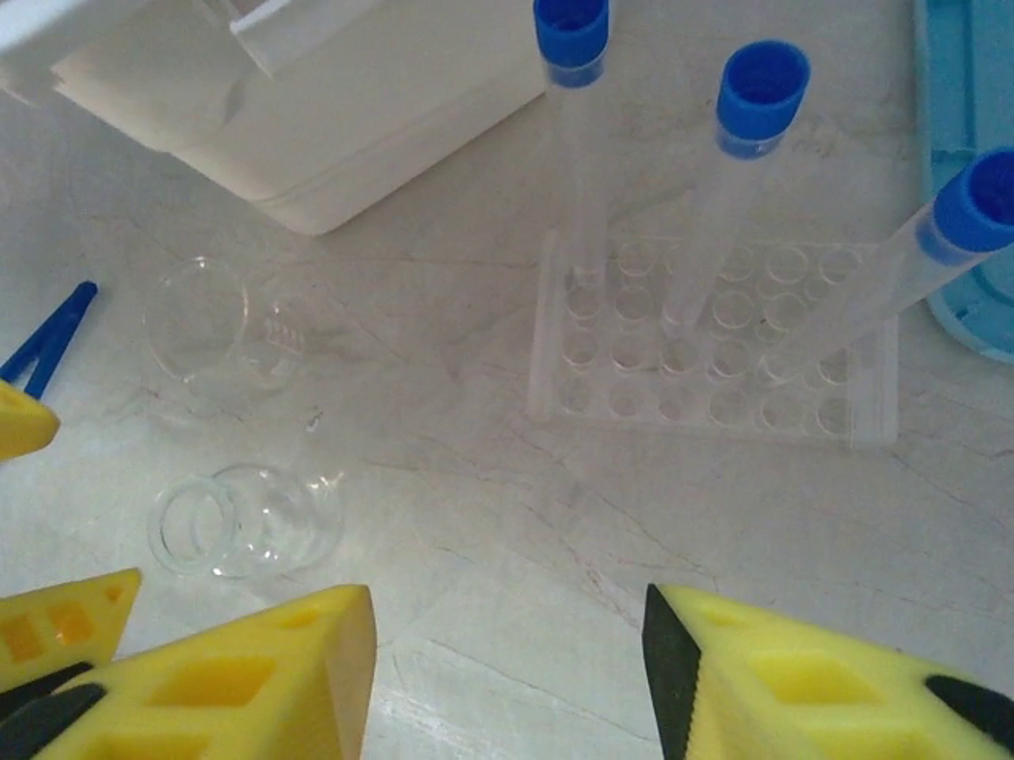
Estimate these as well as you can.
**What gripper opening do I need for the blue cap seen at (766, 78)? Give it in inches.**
About 0.6 inches

